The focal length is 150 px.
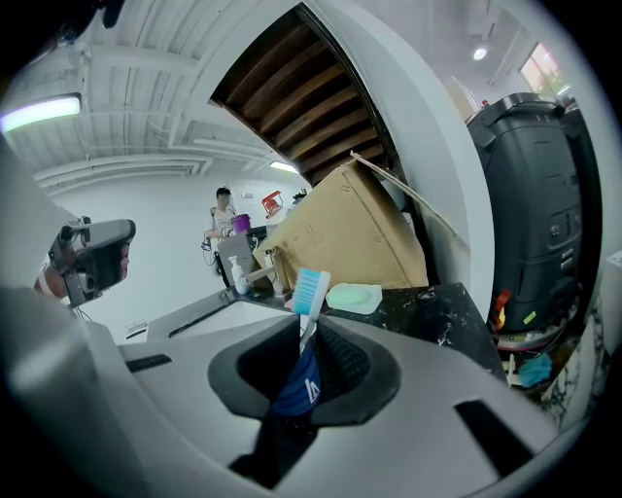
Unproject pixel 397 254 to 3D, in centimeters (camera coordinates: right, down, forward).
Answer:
(19.0, 2.1, 28.8)

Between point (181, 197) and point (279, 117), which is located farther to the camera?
point (181, 197)

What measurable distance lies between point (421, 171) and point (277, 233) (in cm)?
102.4

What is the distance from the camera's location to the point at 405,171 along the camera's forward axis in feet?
5.208

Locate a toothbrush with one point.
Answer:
(312,290)

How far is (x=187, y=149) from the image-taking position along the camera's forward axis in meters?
1.485

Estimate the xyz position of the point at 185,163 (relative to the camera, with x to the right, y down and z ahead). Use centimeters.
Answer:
(-193.6, -125.6, 169.9)

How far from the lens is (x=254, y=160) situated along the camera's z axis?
254.8cm

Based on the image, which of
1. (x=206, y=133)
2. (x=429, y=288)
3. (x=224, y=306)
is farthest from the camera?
(x=206, y=133)

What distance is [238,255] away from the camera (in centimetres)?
93.6

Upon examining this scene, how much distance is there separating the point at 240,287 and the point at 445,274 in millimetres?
1135

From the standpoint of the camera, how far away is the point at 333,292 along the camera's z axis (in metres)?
0.355

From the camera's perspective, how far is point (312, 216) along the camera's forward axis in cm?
35.8

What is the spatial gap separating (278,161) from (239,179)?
0.904 m

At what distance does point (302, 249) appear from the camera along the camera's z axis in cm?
42.8

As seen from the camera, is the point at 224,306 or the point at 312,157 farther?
the point at 312,157

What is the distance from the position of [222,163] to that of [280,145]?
1.579 meters

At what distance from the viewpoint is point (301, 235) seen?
40.8 centimetres
